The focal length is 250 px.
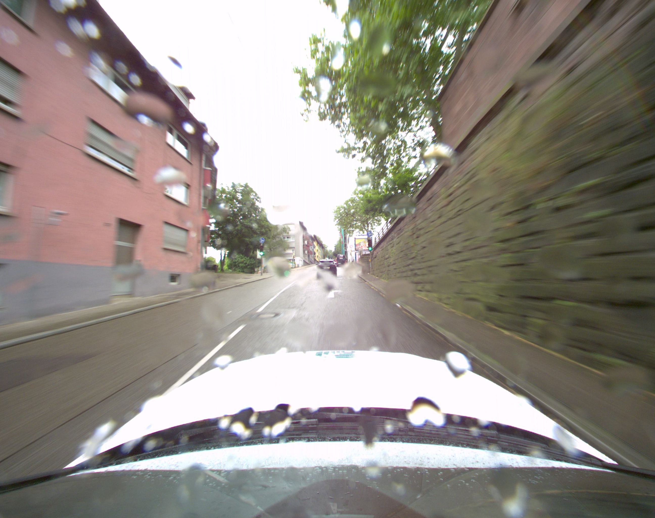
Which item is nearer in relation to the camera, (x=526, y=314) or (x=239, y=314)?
(x=526, y=314)

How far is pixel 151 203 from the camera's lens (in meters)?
11.7

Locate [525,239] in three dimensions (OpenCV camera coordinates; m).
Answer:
(3.49, -0.31, 4.41)

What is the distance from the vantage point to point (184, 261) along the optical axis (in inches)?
558

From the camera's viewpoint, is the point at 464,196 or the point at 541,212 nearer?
the point at 541,212

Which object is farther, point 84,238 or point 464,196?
point 84,238

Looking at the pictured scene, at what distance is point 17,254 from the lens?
6.70 m

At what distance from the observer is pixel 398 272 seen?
13168 mm

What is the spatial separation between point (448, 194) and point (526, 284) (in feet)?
14.6

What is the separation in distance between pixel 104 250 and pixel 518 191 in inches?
512

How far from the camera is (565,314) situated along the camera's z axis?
350 centimetres

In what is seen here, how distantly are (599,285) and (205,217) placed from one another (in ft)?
57.4

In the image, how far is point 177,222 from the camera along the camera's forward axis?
13.7m

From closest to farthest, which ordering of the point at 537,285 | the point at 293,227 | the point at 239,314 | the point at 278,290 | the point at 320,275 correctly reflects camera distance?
the point at 537,285
the point at 239,314
the point at 278,290
the point at 320,275
the point at 293,227

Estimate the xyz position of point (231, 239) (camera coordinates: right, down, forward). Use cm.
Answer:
(-1550, -271, 3771)

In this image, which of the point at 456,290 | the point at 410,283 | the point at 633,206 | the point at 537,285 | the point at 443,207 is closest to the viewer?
the point at 633,206

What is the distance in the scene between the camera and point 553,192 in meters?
4.04

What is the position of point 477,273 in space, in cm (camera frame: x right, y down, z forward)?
(345, 36, 582)

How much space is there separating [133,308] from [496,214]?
37.5ft

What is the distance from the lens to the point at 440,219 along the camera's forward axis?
864 centimetres

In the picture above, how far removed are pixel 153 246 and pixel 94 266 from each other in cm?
303

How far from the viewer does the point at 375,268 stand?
798 inches

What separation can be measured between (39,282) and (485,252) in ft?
40.1
